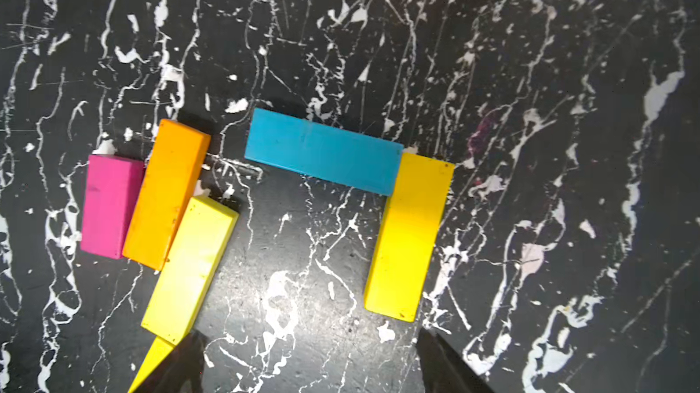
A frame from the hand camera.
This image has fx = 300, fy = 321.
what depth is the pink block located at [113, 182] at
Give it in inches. 7.4 inches or so.
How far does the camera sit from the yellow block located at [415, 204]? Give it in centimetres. Approximately 16.7 centimetres.
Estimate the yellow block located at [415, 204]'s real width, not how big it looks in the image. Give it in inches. 1.2 inches, roughly.
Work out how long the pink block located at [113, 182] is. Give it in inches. Roughly 2.4 inches.
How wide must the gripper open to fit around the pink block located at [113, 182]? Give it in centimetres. Best guess: 3.1 centimetres.
